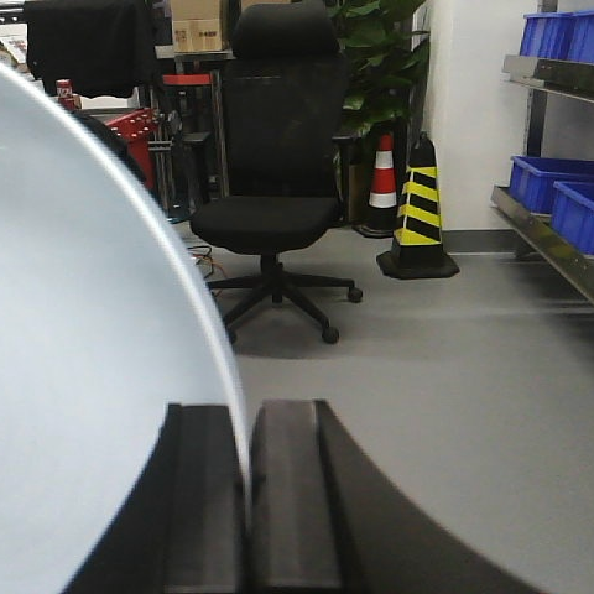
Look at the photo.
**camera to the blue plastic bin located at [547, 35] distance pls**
In this image, the depth of the blue plastic bin located at [547, 35] is roughly 2320 mm.

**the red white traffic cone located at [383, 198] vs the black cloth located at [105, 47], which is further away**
When the red white traffic cone located at [383, 198] and the black cloth located at [105, 47] are compared by camera distance, the farther is the red white traffic cone.

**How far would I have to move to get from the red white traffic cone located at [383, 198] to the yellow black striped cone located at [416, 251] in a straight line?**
The straight-line distance between the red white traffic cone located at [383, 198] and the yellow black striped cone located at [416, 251] is 625 mm.

